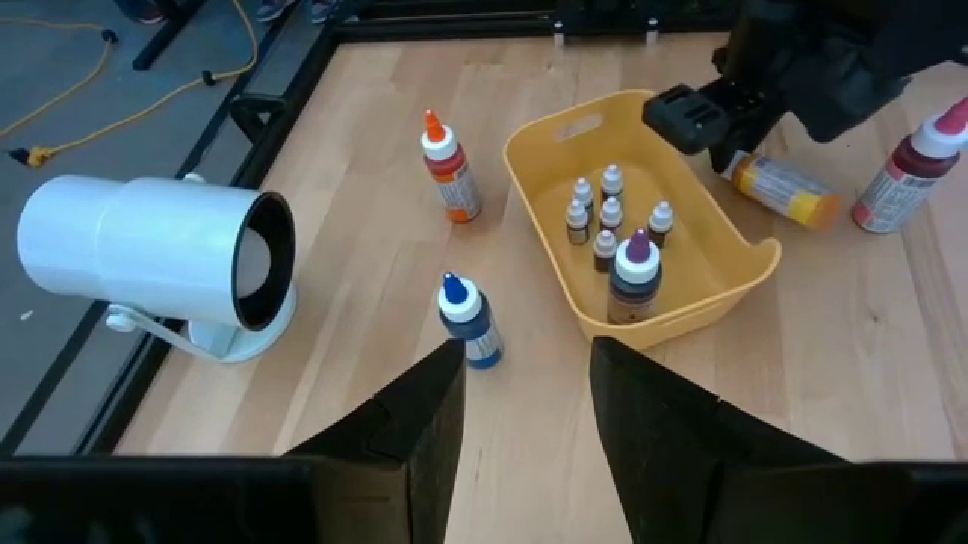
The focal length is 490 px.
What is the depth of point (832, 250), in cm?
39.3
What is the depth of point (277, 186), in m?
0.546
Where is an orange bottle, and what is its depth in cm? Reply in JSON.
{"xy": [445, 159], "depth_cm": 40.7}
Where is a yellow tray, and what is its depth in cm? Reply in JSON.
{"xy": [590, 136], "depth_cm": 42.8}
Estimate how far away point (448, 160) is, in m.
0.408
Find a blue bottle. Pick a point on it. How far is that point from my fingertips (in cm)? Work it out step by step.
Where the fingertips would meet: pixel (534, 362), depth ≈ 11.0 cm
Blue bottle: pixel (462, 304), depth ≈ 31.8 cm
Ahead = object depth - fingertip depth = 31.8 - 11.0 = 20.8 cm
Right of the fingertips ≈ -2.7 cm
Down from the fingertips ≈ -0.1 cm
Total distance = √(ahead² + right² + down²) = √(20.8² + (-2.7)² + (-0.1)²) = 21.0 cm
